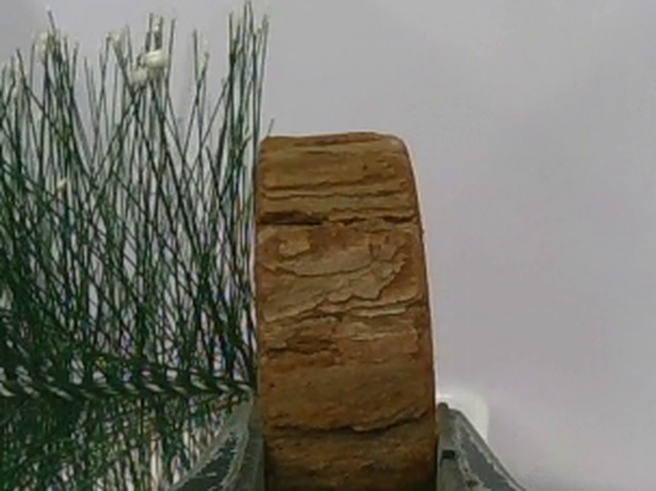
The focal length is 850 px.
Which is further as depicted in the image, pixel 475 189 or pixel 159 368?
pixel 475 189

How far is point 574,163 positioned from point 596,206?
0.041 m

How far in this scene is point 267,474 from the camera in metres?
0.120

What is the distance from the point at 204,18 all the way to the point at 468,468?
73.4 centimetres

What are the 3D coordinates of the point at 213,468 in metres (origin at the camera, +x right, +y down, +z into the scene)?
(-0.015, 0.029, 0.110)

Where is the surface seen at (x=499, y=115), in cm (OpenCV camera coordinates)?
(14.1, -10.6, 70.1)

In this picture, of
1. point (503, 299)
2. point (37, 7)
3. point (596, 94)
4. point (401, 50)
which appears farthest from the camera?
point (37, 7)

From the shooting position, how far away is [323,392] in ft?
0.405

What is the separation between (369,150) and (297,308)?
3.1 centimetres

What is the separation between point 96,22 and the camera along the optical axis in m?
0.853

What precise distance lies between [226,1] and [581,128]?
0.331 metres

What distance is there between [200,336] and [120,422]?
0.023m

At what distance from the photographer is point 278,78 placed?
0.783 m

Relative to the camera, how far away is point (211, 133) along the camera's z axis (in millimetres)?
167

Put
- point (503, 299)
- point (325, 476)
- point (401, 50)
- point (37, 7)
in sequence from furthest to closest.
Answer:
1. point (37, 7)
2. point (503, 299)
3. point (401, 50)
4. point (325, 476)

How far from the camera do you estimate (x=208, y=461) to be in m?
0.114

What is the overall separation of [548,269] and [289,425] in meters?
0.646

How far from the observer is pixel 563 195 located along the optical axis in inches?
27.68

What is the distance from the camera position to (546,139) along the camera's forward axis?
69.0 cm

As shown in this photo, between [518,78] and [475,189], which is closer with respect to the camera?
[518,78]

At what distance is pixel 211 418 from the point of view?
16.4cm

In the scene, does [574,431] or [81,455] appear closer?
[81,455]

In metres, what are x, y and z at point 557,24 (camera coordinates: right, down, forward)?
(0.175, -0.167, 0.649)
